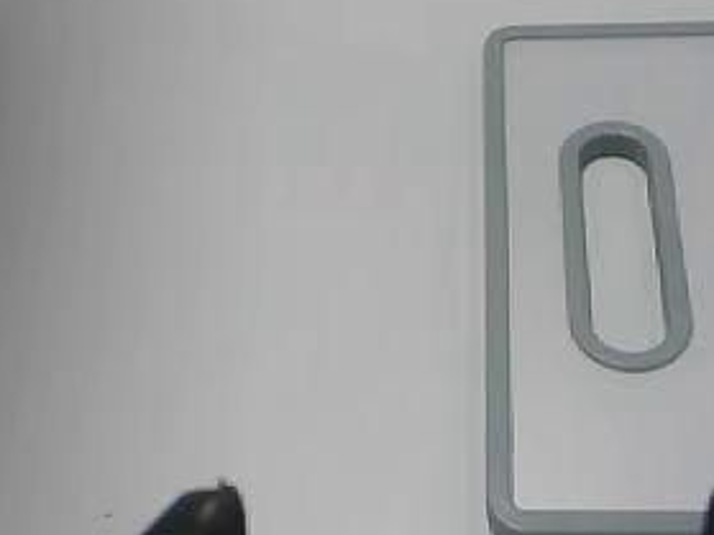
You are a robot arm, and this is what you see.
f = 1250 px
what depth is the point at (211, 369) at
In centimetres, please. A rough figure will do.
42 centimetres

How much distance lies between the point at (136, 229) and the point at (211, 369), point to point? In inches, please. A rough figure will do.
3 inches

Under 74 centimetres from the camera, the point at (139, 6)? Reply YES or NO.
YES

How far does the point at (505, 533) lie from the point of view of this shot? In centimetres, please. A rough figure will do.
37 centimetres

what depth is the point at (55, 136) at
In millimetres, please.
501 millimetres

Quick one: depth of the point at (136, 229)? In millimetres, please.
465 millimetres

